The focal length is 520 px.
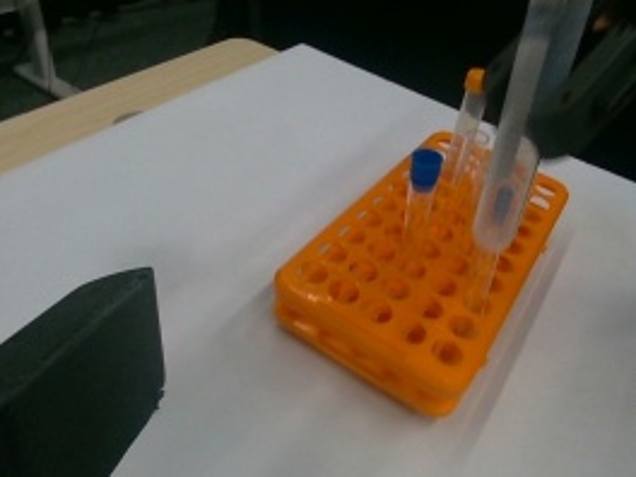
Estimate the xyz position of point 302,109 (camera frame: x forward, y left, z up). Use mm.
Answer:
(549, 15, 134)

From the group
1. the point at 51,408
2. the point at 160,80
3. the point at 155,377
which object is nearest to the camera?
the point at 51,408

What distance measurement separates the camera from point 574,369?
33.8 cm

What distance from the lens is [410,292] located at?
30.5cm

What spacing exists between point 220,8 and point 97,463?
5.395 feet

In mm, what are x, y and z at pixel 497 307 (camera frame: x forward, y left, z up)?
(306, -108, -41)

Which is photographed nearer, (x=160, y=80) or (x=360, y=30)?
(x=160, y=80)

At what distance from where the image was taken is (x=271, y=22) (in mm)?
1441

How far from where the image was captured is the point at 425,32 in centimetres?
111.0

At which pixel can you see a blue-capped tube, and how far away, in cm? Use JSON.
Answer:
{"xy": [425, 174], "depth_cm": 26.5}

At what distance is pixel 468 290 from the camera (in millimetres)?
305

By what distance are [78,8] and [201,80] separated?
1.839m

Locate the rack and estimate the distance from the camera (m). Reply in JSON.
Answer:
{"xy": [410, 326], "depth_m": 0.288}

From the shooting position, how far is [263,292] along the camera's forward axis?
357 mm

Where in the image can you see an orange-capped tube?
(470,92)

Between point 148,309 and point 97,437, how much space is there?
2.0 cm

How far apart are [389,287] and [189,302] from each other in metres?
0.130

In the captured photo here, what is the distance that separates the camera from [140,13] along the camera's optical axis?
2279 millimetres

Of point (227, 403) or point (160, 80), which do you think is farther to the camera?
point (160, 80)

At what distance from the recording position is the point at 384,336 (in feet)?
0.916
